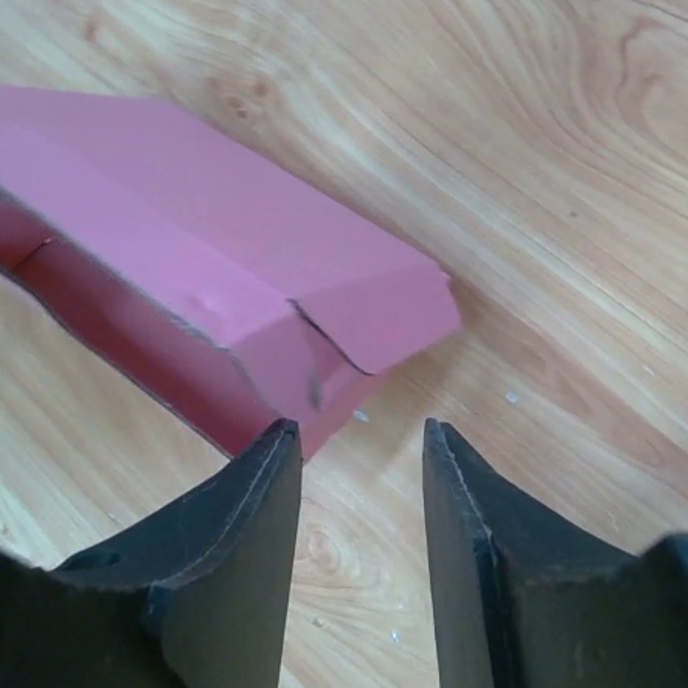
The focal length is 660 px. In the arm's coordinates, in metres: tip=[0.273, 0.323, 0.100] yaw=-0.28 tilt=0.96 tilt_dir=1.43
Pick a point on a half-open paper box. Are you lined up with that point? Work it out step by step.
Half-open paper box: at (251, 301)
Where the gripper would land, going straight down: (394, 427)
Offset right in the picture ≈ -0.010 m
Offset up in the picture ≈ 0.027 m
Picture right, in the arm's axes = (cos(yaw), sin(yaw)) = (cos(-0.28), sin(-0.28)) = (0.961, -0.276)
Picture up, in the arm's axes = (-sin(yaw), cos(yaw)) = (0.276, 0.961)
Move = offset right × picture right + offset up × picture up = -0.010 × (0.961, -0.276) + 0.027 × (0.276, 0.961) = (-0.002, 0.029) m
Goal = tip + move = (0.273, 0.323) + (-0.002, 0.029) = (0.271, 0.352) m
Length of the move = √((-0.002)² + 0.029²) = 0.029 m
Lined up (within 0.02 m)? 0.029 ≥ 0.02, so no
